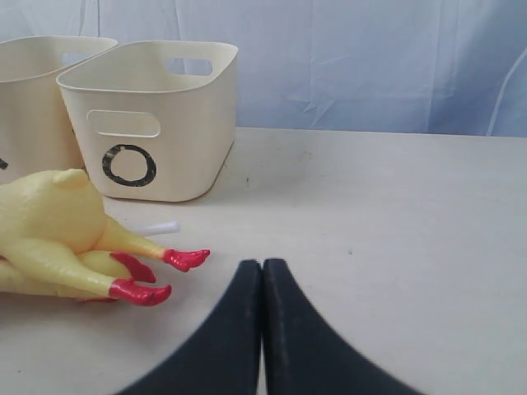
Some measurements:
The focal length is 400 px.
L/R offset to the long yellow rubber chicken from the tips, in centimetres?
Left by 14.9cm
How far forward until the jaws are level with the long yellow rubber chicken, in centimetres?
Roughly 17.5cm
